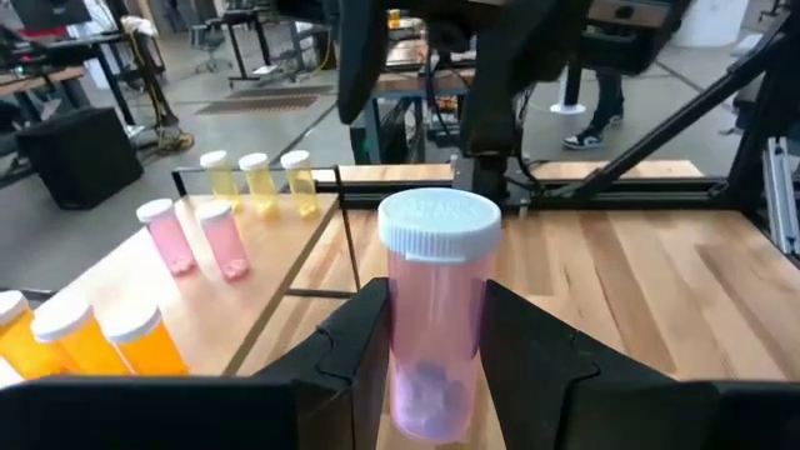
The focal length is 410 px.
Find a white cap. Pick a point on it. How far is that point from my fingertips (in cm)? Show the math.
Where the fingertips would meet: at (440, 299), depth: about 11.0 cm
White cap: at (438, 220), depth: about 9.2 cm
Forward = object depth - fingertip depth = 9.2 - 11.0 = -1.8 cm
Right of the fingertips: about -0.2 cm
Down from the fingertips: about -2.1 cm
Straight-line distance = sqrt(forward^2 + right^2 + down^2) = sqrt((-1.8)^2 + (-0.2)^2 + (-2.1)^2) = 2.8 cm
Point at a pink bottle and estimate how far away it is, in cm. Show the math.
Position in the image: (156, 216)
Edges: (151, 201), (186, 273)
Size in the image = sqrt((186 - 151)^2 + (273 - 201)^2) = 80 px
Actual size: about 6.5 cm
Distance = focal length * actual size / size in the image = 410 * 6.5 / 80 = 33.3 cm
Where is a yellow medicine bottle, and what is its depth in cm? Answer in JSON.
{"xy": [65, 326], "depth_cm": 21.0}
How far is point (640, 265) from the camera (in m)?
0.508
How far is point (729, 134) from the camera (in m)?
2.418
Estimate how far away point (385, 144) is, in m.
1.947
